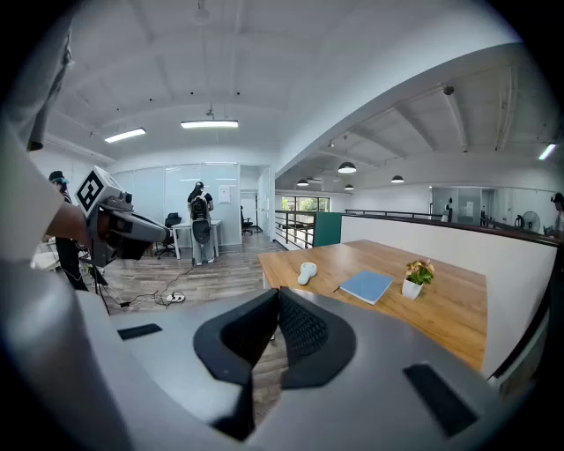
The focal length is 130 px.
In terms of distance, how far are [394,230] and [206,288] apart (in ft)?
7.353

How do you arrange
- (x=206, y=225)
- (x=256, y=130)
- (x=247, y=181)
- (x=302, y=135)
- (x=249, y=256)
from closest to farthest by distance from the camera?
1. (x=206, y=225)
2. (x=302, y=135)
3. (x=249, y=256)
4. (x=256, y=130)
5. (x=247, y=181)

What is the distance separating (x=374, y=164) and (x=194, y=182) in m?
7.600

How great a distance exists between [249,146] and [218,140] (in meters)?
0.946

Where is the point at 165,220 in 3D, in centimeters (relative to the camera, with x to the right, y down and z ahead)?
(-327.5, -5.5, 297.6)

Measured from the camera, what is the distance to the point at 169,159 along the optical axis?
2.910 m

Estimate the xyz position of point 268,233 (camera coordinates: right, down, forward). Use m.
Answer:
(-0.481, 0.373, 4.353)

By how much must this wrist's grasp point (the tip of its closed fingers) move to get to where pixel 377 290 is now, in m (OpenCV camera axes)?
(0.361, 0.200, 0.294)

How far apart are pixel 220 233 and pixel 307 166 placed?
4.949 meters

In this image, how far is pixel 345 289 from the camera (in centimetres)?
44.0

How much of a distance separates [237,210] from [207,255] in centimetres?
164.7

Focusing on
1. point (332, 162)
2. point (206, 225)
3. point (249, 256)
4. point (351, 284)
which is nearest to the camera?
point (351, 284)

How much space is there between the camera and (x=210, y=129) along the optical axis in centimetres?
308.8

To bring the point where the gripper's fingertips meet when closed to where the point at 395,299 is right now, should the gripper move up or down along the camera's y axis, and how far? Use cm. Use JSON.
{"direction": "down", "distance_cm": 22.2}

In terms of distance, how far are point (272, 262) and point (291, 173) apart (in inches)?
225.91

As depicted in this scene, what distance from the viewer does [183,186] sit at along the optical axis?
3.179 meters

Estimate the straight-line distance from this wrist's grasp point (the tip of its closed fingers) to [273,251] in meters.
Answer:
3.198

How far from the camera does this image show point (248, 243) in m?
3.900

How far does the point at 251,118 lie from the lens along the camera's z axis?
9.940ft

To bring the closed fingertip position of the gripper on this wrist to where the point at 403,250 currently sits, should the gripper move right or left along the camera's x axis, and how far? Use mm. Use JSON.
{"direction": "right", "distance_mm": 927}

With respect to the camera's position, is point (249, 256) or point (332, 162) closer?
point (249, 256)

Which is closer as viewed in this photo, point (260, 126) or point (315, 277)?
point (315, 277)

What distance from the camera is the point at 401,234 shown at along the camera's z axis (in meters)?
0.825

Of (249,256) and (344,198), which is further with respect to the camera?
(344,198)

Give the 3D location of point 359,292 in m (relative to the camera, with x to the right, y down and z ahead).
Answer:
(0.278, 0.254, 0.406)

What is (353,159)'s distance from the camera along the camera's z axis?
17.189ft

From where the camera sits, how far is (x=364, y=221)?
3.847 ft
